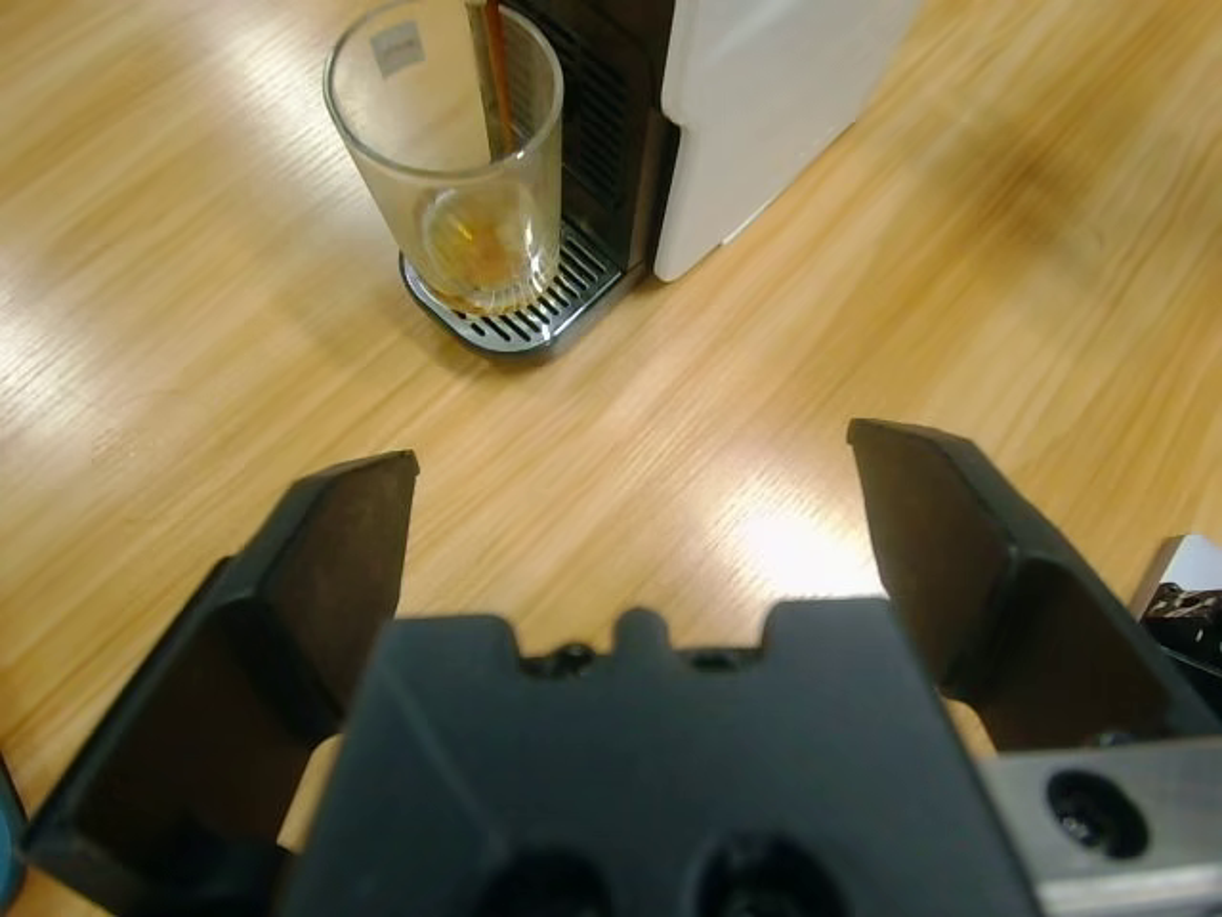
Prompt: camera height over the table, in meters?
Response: 0.251

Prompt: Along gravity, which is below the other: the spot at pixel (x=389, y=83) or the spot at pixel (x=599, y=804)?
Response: spot at pixel (x=389, y=83)

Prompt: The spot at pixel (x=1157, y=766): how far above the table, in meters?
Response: 0.204

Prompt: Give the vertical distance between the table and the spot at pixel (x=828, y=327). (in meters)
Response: 0.000

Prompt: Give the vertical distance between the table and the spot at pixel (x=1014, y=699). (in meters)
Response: 0.173

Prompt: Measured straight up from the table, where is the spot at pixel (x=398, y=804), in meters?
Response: 0.202

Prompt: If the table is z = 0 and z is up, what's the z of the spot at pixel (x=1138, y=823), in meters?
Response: 0.206

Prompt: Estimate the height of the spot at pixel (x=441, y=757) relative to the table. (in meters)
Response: 0.200

